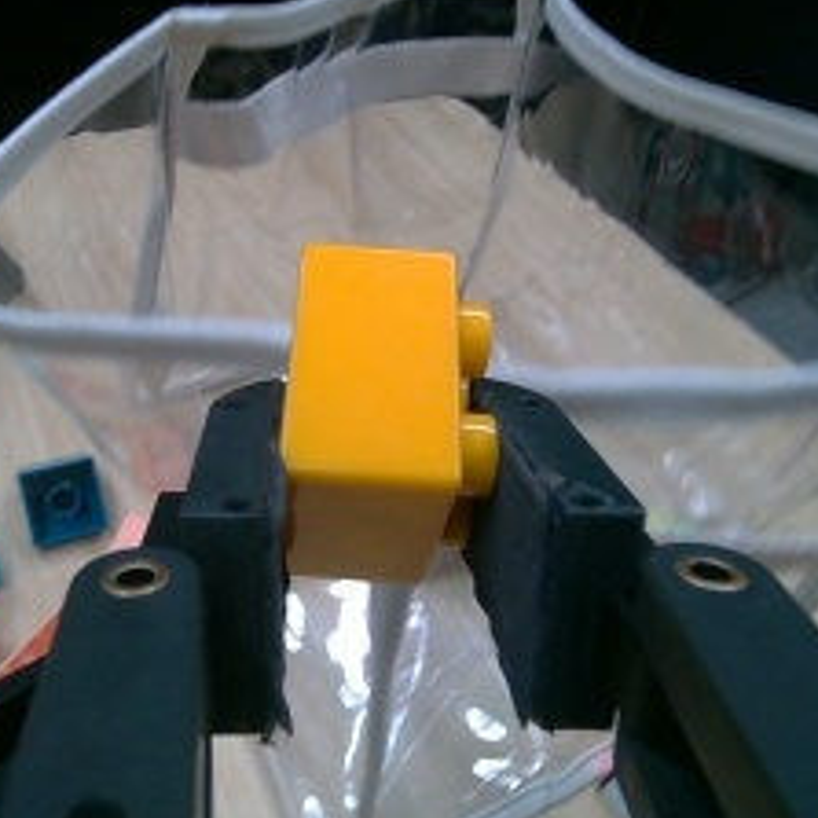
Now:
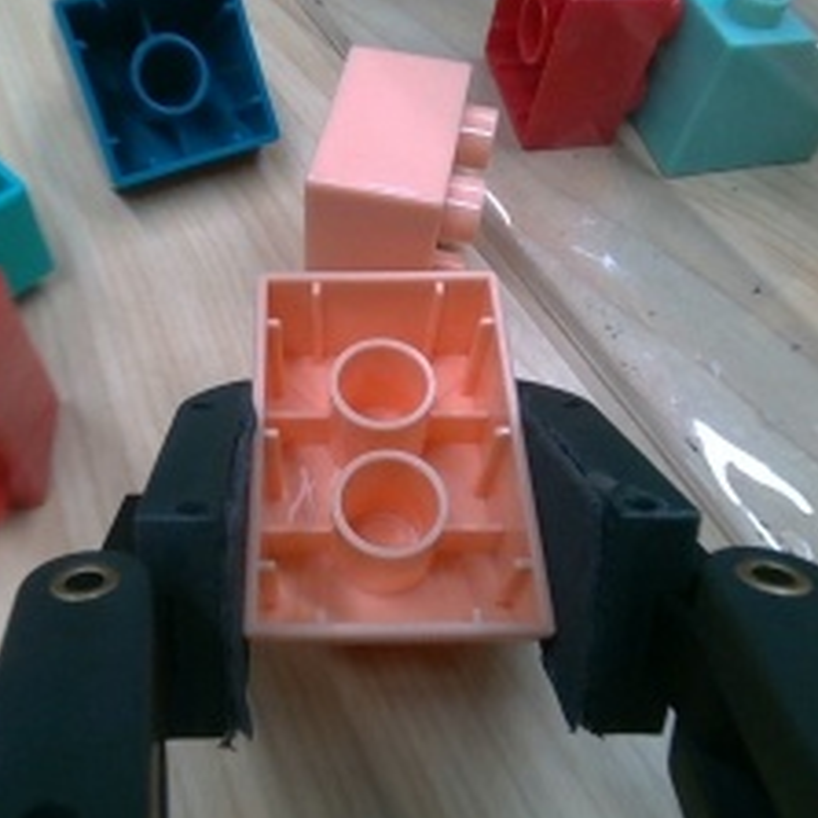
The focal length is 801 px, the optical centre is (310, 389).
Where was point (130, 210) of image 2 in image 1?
[40, 555]
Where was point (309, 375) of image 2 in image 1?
hidden
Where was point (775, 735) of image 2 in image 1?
on the gripper
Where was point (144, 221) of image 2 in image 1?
[45, 561]
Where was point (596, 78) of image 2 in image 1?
hidden
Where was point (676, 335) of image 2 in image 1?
hidden
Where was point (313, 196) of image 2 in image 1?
hidden
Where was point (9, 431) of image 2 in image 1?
out of view
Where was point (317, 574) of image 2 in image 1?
hidden
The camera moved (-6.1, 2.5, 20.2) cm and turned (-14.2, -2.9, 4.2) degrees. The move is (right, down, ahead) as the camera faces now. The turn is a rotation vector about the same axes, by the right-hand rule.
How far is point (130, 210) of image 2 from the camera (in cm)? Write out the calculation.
Same point in image 1: (40, 555)
Lens distortion: small
With the camera's turn undone = (40, 555) rotated by (14.2, 2.9, -4.2) degrees = (95, 370)
Shift in y = 370 - 210 = 160 px
Pixels from centre = 370 - 389 = -19 px
Depth = (focal length × move down - pixels from centre × move ahead) / shift = (801 × 2.5 - (-19) × 20.2) / 160 = (2002.5 - (-383.8)) / 160 = 2386.3 / 160 = 14.9 cm
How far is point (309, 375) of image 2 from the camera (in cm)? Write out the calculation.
Same point in image 1: hidden, so can't triangulate
Depth ≈ 9.9 cm
